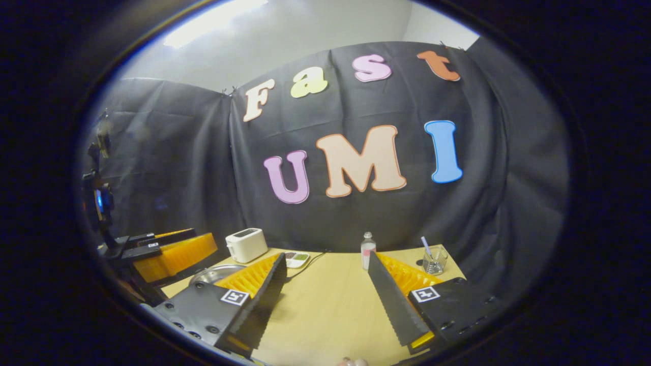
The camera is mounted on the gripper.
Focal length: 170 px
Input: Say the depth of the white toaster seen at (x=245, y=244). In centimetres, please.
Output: 66.9 centimetres, roughly.
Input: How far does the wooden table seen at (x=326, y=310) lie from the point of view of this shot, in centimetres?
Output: Somewhere near 35.4 centimetres.
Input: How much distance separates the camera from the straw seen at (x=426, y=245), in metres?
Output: Around 0.471 metres.
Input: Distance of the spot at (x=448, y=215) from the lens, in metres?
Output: It's about 0.580 metres away.
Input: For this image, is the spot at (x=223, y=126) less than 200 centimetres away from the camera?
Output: yes
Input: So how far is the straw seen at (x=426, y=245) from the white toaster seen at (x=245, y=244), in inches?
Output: Best guess: 30.6 inches.
